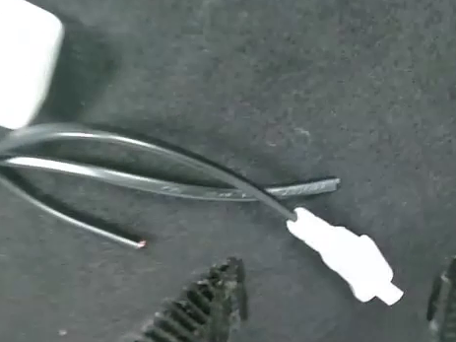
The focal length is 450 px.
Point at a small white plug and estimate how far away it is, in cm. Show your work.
Position in the image: (351, 254)
Edge pixels: (332, 269), (365, 235)
Size in the image = √((365 − 332)² + (269 − 235)²) = 47 px
Physical size ≈ 1.8 cm
Depth = focal length × physical size ÷ size in the image = 450 × 1.8 ÷ 47 = 17.2 cm
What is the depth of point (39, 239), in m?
0.154
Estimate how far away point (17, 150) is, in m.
0.141
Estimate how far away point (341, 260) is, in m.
0.162
